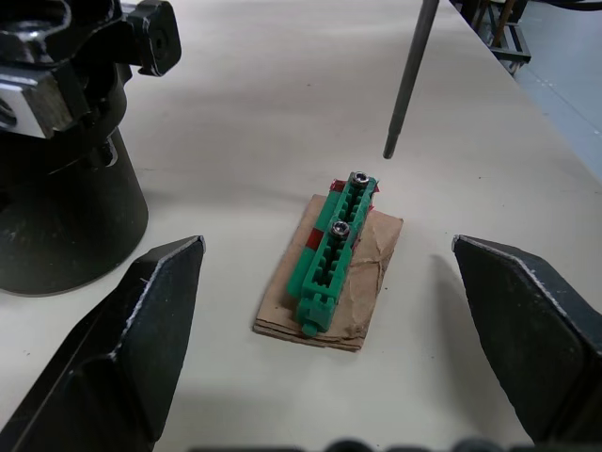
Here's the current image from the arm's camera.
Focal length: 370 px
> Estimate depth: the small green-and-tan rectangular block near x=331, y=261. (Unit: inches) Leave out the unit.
3.7
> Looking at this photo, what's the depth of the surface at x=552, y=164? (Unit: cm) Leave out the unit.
14.3
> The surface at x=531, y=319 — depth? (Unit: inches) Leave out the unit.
2.7
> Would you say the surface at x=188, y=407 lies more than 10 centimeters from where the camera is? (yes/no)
No.
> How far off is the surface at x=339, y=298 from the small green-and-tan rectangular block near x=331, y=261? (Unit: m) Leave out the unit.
0.010
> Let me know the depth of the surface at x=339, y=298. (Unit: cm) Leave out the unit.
9.6
